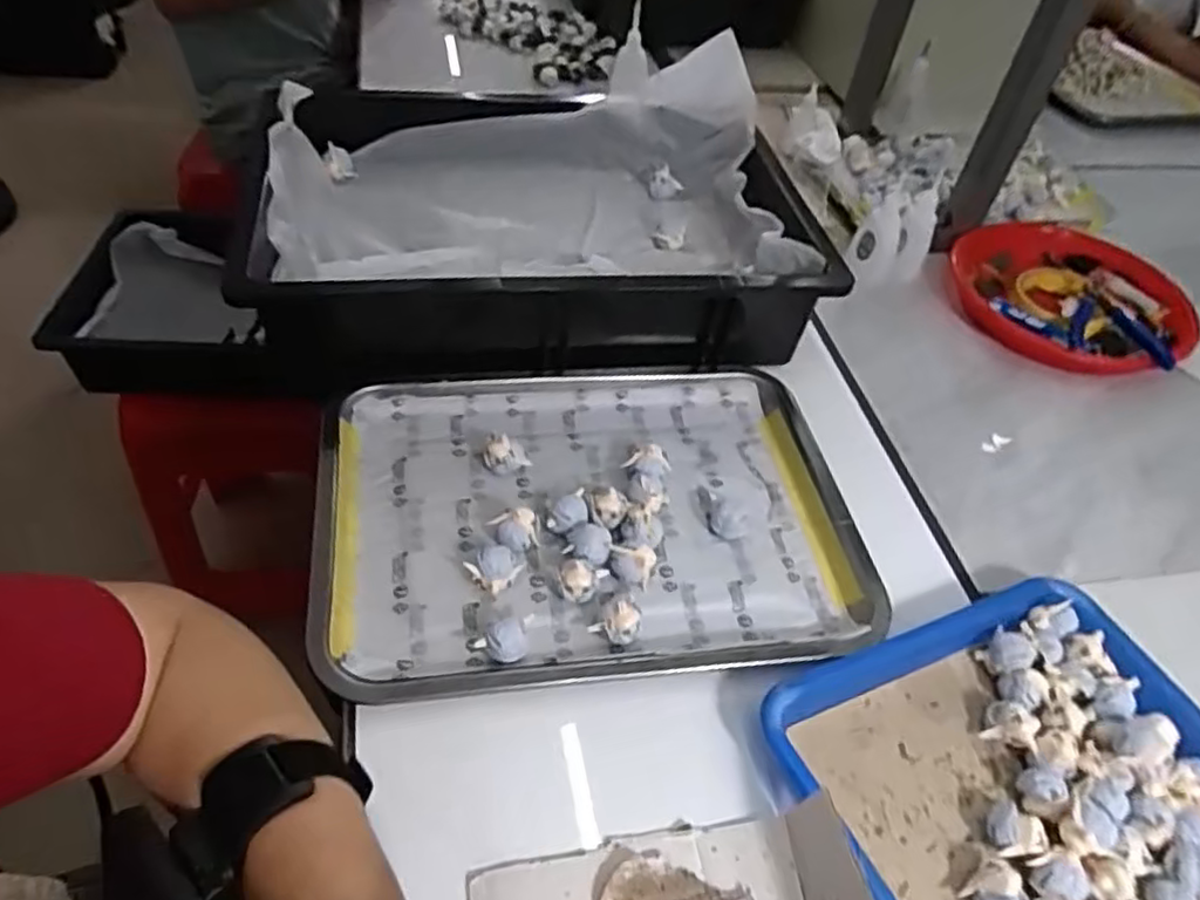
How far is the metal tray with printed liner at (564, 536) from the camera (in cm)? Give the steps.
Opposite edges: (308, 627), (878, 572)
Real size ≈ 39.1 cm
Apparent size = sqrt((878 - 308)^2 + (627 - 572)^2) = 573 px
Focal length ≈ 750 px
Distance from the camera = focal length * real size / apparent size = 750 * 39.1 / 573 = 51.2 cm
